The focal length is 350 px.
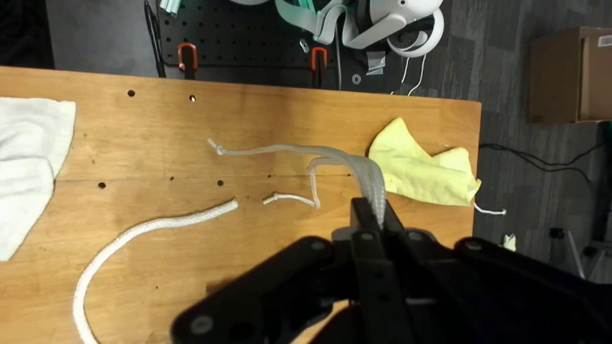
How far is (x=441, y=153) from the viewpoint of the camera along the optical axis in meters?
0.670

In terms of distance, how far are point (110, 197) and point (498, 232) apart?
7.368 ft

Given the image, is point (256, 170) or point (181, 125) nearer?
point (181, 125)

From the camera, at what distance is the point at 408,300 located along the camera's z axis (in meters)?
0.101

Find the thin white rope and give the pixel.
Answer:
(370,177)

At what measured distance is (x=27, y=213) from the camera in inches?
17.74

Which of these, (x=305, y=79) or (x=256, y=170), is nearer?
(x=256, y=170)

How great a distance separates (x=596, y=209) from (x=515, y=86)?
1325 mm

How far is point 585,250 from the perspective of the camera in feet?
8.318

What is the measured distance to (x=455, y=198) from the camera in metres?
0.562

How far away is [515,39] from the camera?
1.917 metres

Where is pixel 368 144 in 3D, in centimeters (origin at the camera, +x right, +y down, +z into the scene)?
(10.8, -5.3, 61.6)

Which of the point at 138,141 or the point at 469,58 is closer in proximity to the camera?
the point at 138,141

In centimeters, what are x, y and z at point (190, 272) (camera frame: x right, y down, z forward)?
(-17.9, 15.1, 53.8)

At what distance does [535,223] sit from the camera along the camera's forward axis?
7.516ft

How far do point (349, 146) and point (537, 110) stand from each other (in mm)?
1943

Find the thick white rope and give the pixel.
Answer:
(186, 220)

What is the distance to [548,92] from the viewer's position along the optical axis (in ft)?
6.410

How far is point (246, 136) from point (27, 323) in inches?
15.32
